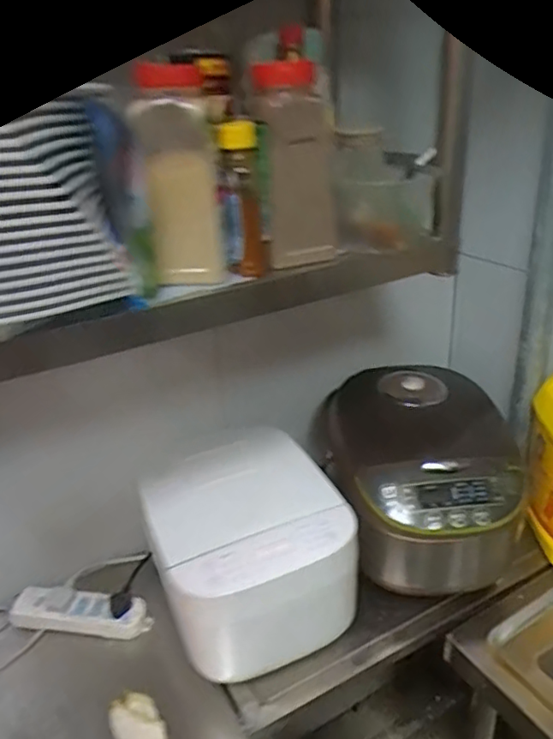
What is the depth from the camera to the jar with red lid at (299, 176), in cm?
63.9
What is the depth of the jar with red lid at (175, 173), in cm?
58.0
